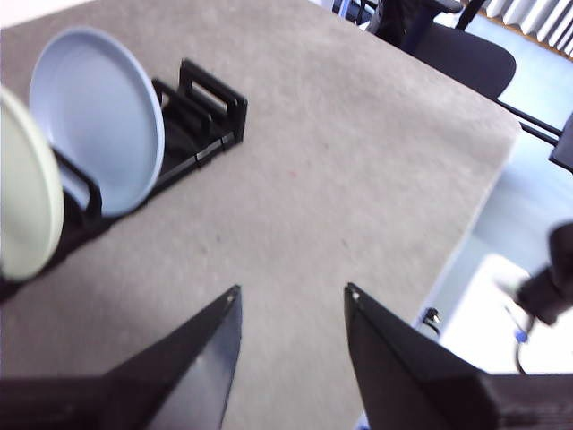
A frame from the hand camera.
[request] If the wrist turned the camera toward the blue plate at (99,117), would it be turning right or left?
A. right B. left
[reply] B
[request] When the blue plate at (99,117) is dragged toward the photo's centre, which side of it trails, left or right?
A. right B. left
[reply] B
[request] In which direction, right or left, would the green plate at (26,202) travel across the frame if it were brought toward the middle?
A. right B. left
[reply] A
